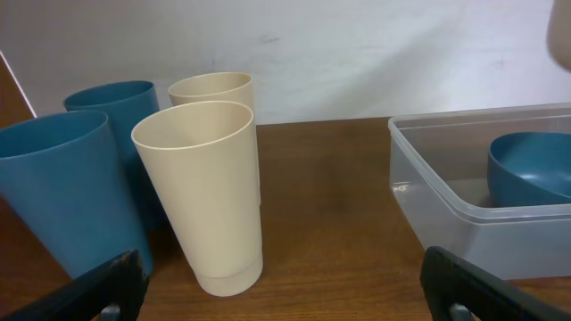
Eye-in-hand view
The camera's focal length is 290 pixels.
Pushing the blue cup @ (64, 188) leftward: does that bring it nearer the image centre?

no

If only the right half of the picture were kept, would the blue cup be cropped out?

yes

